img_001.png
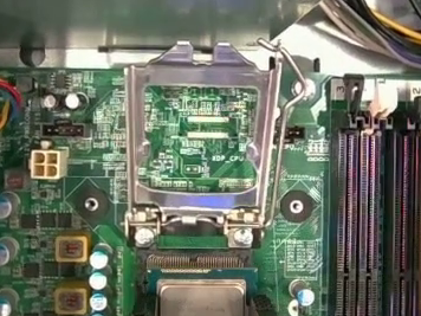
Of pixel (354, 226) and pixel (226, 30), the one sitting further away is pixel (354, 226).
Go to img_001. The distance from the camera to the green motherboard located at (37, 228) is 17 cm.
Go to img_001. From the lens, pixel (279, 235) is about 18 cm away.
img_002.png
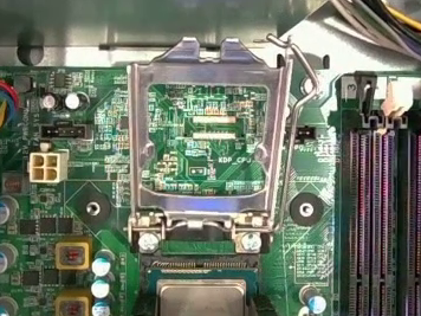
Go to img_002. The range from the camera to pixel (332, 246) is 17 cm.
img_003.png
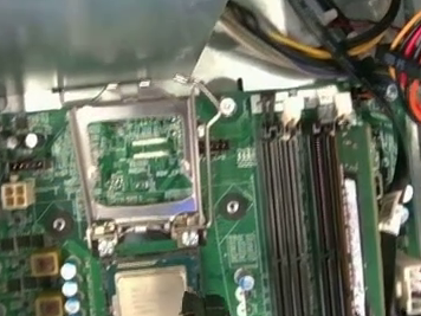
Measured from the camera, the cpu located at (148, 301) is 20 cm away.
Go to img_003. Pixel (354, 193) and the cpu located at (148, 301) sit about 10 cm from each other.
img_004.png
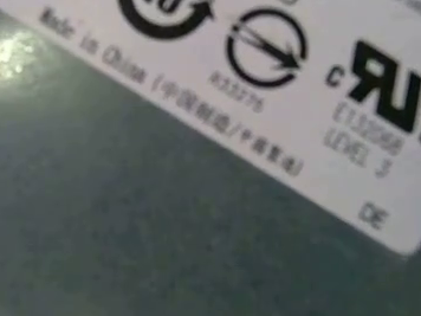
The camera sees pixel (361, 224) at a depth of 3 cm.
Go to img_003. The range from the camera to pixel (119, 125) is 20 cm.
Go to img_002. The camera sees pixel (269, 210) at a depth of 16 cm.
